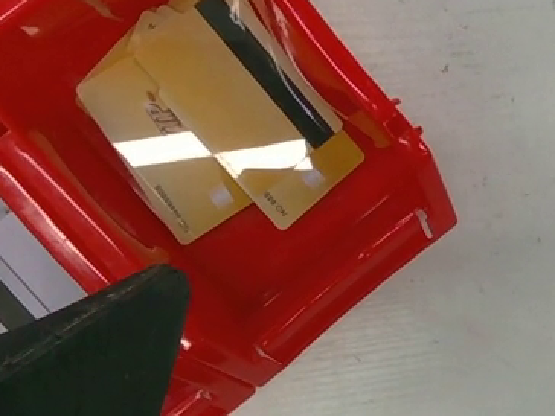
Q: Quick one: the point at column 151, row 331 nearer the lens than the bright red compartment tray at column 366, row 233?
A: yes
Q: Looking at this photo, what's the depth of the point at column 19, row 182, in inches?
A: about 9.9 in
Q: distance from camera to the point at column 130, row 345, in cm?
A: about 12.8 cm
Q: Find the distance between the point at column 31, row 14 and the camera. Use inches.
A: about 10.0 in
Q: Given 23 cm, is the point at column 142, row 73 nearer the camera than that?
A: no
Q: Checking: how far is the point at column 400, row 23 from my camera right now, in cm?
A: about 32.2 cm
